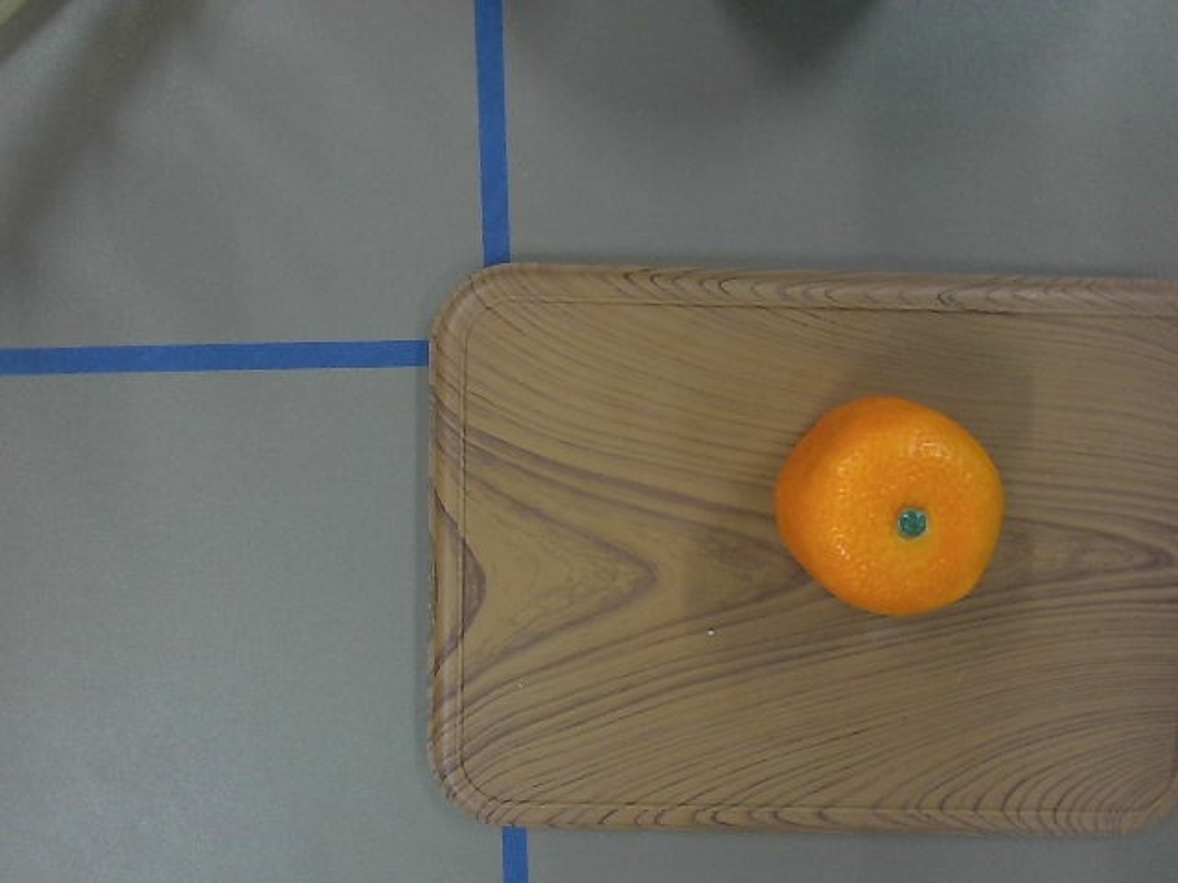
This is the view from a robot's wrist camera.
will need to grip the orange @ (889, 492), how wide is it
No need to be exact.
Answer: 3 in
